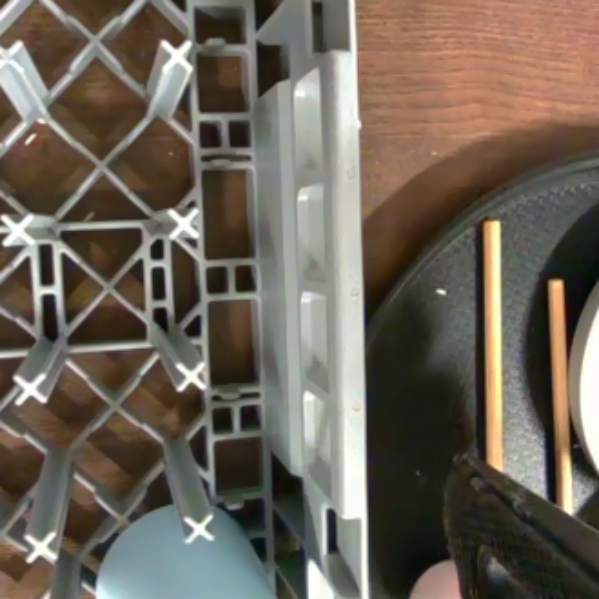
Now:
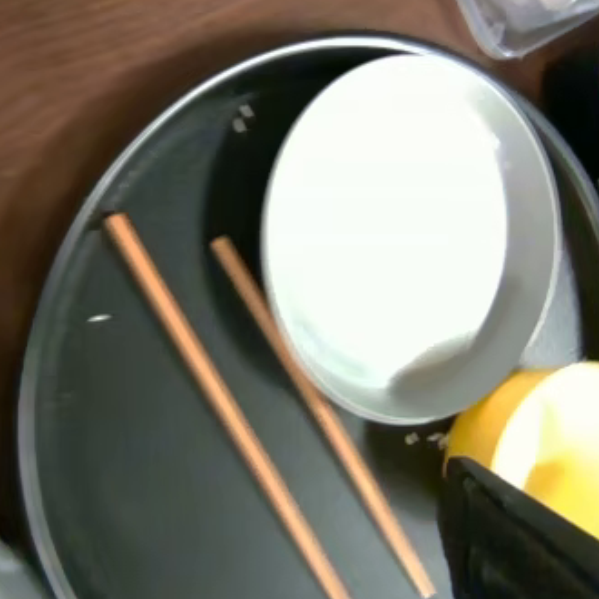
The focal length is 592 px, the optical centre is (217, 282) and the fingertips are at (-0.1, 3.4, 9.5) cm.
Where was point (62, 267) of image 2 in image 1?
[438, 245]
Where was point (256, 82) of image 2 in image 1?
out of view
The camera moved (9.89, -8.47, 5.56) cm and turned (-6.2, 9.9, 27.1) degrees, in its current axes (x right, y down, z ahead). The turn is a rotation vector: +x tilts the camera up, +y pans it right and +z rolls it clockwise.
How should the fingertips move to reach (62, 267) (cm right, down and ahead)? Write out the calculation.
Same point in image 1: (438, 245)
Lens distortion: small
Corrected for the turn = (438, 245) rotated by (6.2, -9.9, -27.1) degrees = (280, 114)
Parallax in x = 280 - 62 = 218 px
Pixels from centre = 280 - 217 = 63 px
Depth = (focal length * move right - pixels from centre * move ahead) / parallax = (592 * 9.89 - 63 * 5.56) / 218 = (5854.88 - 350.28) / 218 = 5504.6 / 218 = 25.3 cm
Right of the camera = (x - centre x) * depth / focal length = (62 - 217) * 25.3 / 592 = -6.6 cm
Down from the camera = (y - centre y) * depth / focal length = (267 - 282) * 25.3 / 592 = -0.6 cm
Offset = (right, down, depth) - fingertips = (-6.6, -0.6, 25.3) - (-0.1, 3.4, 9.5) = (-6.5, -4.0, 15.8) cm
Between the fingers? no
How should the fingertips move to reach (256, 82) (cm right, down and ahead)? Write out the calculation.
Same point in image 1: out of view, so can't triangulate
Estimated depth ~ 27.8 cm
Right of the camera = (x - centre x) * depth / focal length = (256 - 217) * 27.8 / 592 = 1.8 cm
Down from the camera = (y - centre y) * depth / focal length = (82 - 282) * 27.8 / 592 = -9.4 cm
Offset = (right, down, depth) - fingertips = (1.8, -9.4, 27.8) - (-0.1, 3.4, 9.5) = (1.9, -12.8, 18.3) cm
Between the fingers? no
